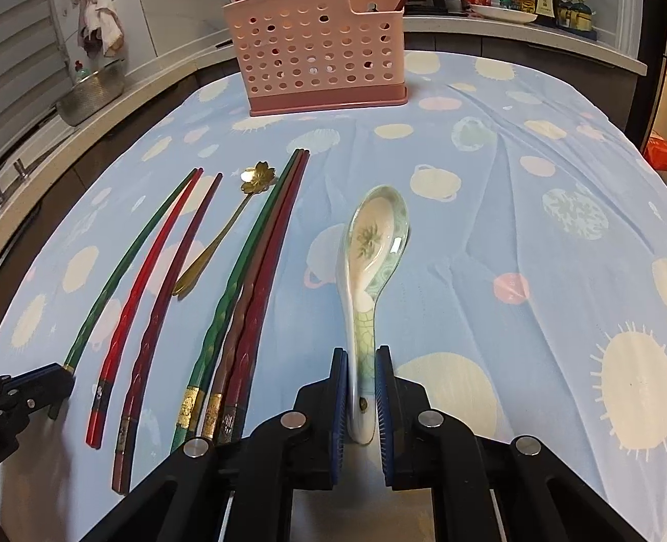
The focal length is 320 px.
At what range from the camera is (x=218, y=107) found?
40.0cm

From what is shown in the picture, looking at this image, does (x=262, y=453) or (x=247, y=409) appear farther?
(x=247, y=409)

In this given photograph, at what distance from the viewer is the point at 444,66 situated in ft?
1.20

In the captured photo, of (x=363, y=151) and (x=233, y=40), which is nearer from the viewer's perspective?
(x=363, y=151)

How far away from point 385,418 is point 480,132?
0.824ft

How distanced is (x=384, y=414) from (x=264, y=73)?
349 millimetres

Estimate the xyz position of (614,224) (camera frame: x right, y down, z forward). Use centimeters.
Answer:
(18.5, -3.4, 14.7)

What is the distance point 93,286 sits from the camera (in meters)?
0.19

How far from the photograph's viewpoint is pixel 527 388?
10.3 cm

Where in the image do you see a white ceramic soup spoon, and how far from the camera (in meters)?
[373,254], 0.154 meters

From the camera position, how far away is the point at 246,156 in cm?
26.4

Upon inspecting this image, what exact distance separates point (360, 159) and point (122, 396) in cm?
21.9

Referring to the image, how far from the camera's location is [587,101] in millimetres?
297

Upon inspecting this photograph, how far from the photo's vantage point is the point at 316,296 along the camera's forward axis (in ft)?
0.50

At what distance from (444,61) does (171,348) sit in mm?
476

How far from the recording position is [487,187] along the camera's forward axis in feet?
0.61

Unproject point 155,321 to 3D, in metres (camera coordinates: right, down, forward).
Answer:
(-0.102, 0.027, 0.159)

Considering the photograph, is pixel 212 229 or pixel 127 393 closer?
pixel 127 393

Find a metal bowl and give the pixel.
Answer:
[89,95]

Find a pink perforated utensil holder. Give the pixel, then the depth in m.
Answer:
(318,47), 0.261 m
